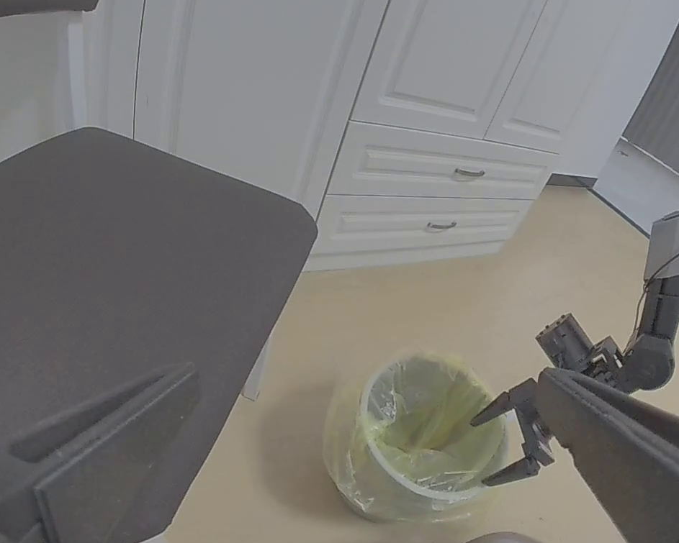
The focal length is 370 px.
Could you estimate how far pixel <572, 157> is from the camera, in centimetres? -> It's roughly 204.6 centimetres from the lens.
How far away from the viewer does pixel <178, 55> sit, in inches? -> 19.7 inches.
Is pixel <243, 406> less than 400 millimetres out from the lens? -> No
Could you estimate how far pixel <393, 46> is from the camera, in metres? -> Estimated at 0.610 metres.
